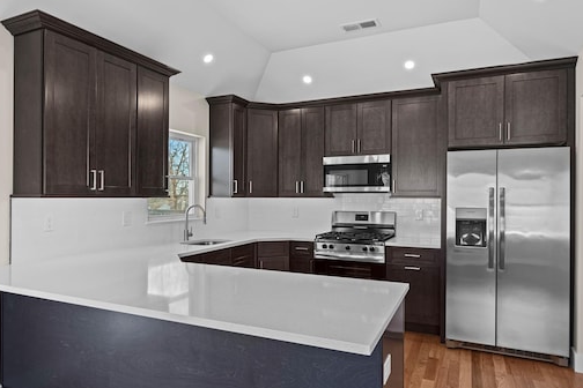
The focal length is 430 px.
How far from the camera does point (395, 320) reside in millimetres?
1938

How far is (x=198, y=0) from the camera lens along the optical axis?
11.1ft

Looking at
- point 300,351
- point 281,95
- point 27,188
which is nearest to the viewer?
point 300,351

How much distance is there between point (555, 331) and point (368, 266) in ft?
5.32

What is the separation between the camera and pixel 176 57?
3824 millimetres

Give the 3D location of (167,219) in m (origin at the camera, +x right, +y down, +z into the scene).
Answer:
(-1.23, 0.26, 4.17)

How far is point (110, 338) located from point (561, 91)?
12.6ft

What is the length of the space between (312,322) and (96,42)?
250 cm

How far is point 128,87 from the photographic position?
10.6ft

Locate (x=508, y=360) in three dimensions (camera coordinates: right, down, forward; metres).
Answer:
(1.81, 1.39, 3.61)

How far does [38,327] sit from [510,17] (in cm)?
397

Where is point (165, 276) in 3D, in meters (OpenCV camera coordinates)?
(-0.69, 0.46, 2.33)

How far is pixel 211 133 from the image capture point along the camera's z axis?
4.82m

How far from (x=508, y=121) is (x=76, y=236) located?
12.0 ft

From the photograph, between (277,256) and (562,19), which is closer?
(562,19)

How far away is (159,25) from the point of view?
3.37m

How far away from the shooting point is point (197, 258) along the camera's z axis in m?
3.46

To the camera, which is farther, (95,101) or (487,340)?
(487,340)

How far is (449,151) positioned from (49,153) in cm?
324

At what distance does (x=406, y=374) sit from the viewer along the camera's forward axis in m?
3.27

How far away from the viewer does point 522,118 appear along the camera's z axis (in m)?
3.72

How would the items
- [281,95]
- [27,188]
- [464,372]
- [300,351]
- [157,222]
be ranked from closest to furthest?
[300,351] → [27,188] → [464,372] → [157,222] → [281,95]

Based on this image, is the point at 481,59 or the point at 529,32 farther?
the point at 481,59
